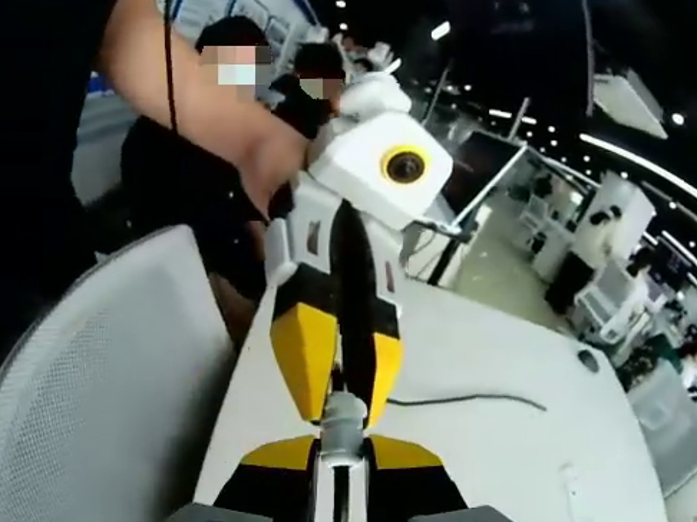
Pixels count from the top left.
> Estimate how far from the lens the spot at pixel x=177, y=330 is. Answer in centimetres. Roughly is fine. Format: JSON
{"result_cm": 30}
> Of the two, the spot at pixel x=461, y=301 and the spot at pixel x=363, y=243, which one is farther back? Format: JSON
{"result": "spot at pixel x=461, y=301"}
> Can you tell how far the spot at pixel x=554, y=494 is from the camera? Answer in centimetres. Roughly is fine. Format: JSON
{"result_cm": 31}
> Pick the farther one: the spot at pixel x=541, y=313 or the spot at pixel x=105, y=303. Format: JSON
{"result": "spot at pixel x=541, y=313"}
